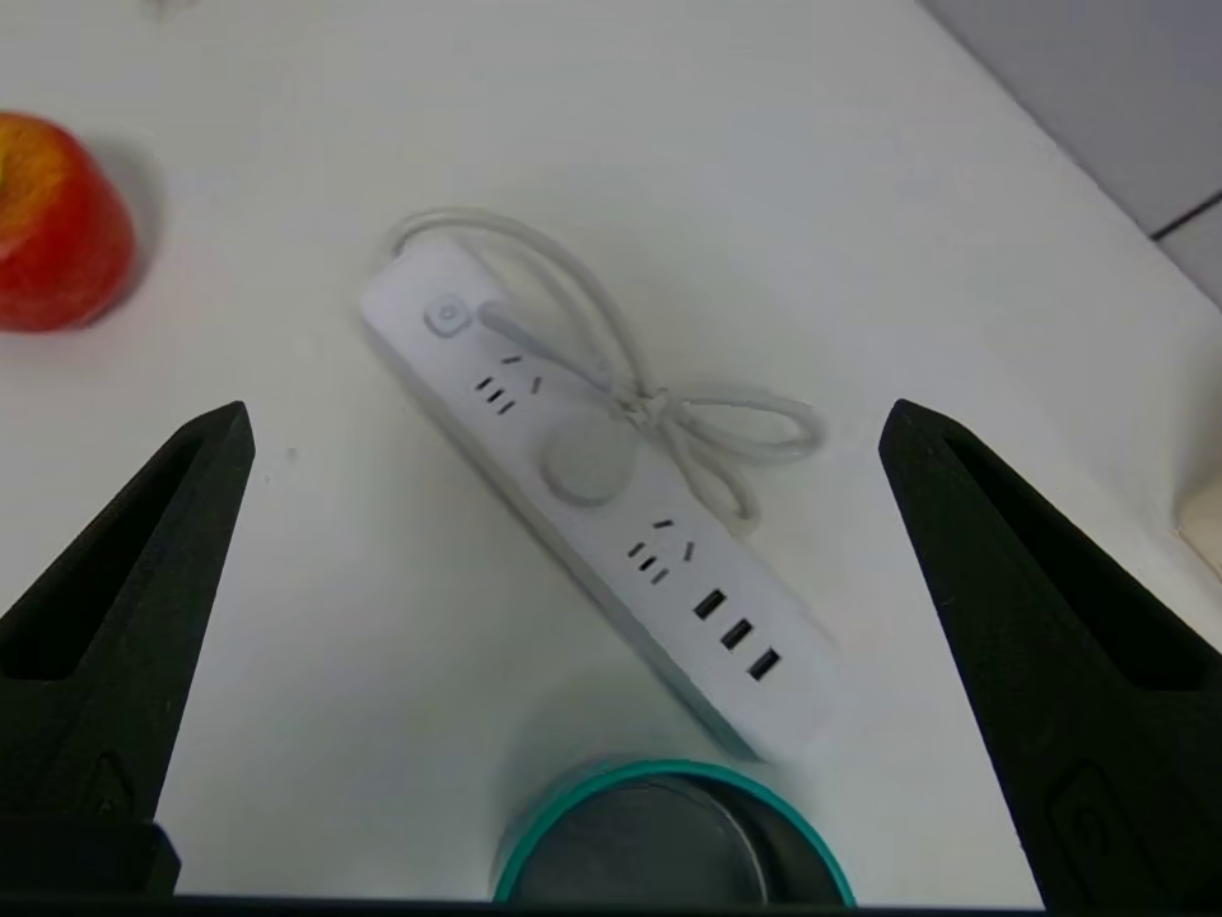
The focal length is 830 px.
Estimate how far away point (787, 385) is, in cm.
36.2
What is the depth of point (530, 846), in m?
0.25
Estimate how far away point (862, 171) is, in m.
0.39
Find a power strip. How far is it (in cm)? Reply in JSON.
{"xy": [709, 615], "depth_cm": 29.9}
